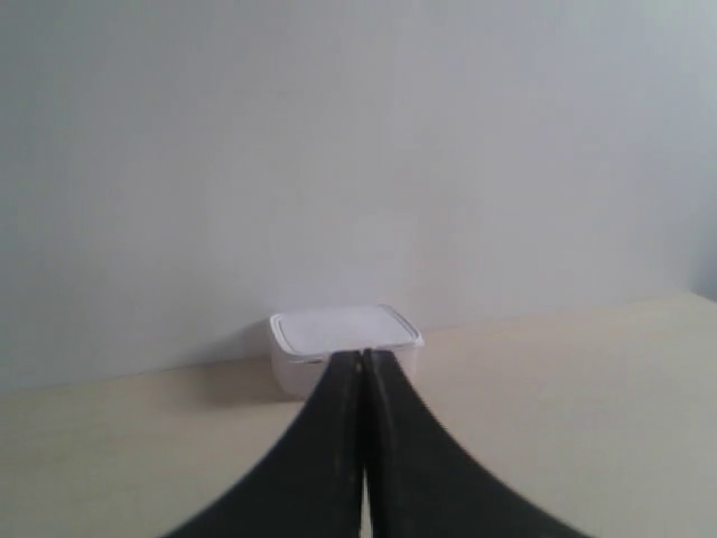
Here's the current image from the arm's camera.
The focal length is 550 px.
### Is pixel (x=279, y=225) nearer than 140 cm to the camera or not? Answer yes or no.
yes

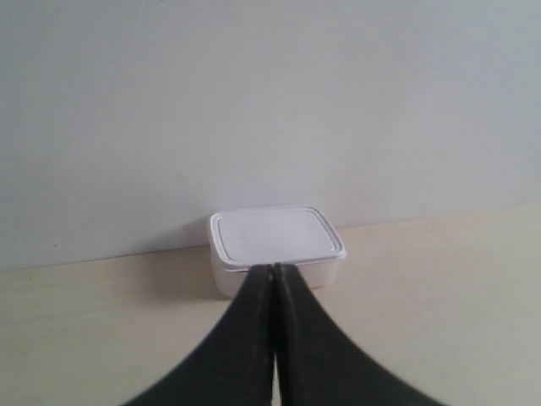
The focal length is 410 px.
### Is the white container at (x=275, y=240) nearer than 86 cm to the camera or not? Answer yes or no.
yes

